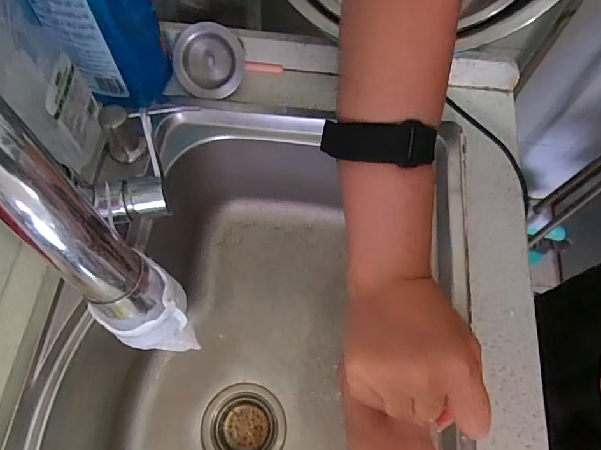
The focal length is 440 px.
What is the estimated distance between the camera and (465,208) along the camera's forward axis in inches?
19.32

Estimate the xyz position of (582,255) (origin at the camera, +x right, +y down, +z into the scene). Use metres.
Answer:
(0.722, 0.079, 1.127)

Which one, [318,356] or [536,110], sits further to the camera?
[536,110]

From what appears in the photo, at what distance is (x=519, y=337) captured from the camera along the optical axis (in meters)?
0.433

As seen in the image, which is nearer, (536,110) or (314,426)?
(314,426)

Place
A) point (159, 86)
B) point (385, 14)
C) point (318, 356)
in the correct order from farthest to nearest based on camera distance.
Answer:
1. point (318, 356)
2. point (159, 86)
3. point (385, 14)

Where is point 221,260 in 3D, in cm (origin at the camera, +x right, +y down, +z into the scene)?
(-11.6, 5.2, 64.7)

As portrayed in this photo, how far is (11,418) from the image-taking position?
0.396 m

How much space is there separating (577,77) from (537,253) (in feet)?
1.503

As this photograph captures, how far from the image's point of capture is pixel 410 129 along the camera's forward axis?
0.262 m

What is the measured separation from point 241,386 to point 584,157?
1.033 m

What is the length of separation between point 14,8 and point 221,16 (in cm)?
23.8

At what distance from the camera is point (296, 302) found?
2.061 ft

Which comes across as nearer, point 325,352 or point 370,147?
point 370,147

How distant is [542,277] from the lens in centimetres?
118.0

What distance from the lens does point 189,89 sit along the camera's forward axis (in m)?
0.537

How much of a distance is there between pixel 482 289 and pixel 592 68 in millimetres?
704

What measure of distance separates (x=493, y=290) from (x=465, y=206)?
3.81 inches

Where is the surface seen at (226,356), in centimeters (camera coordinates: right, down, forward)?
(-9.9, 17.8, 59.4)

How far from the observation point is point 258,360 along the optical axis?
1.965 ft

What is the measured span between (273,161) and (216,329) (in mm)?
241

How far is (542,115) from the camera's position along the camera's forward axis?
3.346 feet

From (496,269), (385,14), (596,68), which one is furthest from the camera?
(596,68)
